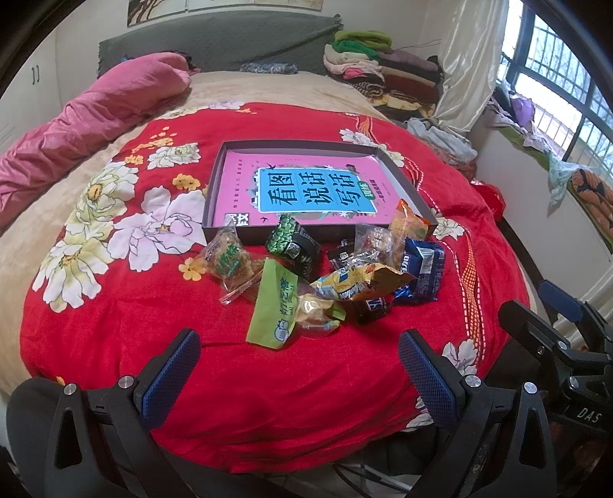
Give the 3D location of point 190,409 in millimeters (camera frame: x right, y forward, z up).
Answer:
(-94, 156, -124)

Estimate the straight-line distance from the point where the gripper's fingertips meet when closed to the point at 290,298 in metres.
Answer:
0.09

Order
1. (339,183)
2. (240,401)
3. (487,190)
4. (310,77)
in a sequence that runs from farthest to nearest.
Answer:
1. (310,77)
2. (487,190)
3. (339,183)
4. (240,401)

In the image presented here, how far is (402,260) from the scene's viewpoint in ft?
0.79

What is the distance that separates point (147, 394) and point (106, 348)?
0.19 meters

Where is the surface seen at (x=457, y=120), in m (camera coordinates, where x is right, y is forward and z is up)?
(1.106, 1.186, 1.012)

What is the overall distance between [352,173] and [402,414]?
1.230 feet

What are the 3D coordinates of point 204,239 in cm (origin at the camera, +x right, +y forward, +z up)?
(-11.2, 25.6, 2.6)

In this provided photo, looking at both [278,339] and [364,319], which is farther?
[364,319]

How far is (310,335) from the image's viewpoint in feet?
0.70

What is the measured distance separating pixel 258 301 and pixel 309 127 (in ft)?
1.60

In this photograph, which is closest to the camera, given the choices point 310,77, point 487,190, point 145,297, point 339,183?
point 145,297

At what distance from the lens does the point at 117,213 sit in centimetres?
27.6

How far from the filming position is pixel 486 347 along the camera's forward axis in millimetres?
229

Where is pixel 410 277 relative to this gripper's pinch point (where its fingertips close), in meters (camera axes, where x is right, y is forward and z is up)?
(0.083, 0.036, 0.024)

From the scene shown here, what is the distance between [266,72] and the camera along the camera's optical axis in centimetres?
131.2

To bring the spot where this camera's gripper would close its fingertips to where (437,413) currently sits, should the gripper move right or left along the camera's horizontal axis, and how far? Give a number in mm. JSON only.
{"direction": "right", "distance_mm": 51}

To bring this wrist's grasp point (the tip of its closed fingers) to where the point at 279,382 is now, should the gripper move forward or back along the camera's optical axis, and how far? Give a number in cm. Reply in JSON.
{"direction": "forward", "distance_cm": 5.2}

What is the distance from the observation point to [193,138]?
412 mm

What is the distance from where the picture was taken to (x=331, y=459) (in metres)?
0.20

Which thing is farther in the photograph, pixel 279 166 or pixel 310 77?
pixel 310 77

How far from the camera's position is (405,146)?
527mm

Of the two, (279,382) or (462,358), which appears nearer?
(279,382)

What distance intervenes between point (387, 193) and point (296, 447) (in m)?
0.38

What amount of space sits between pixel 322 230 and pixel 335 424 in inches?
7.91

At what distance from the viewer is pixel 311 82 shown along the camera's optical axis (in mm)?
1104

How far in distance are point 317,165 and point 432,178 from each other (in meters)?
0.24
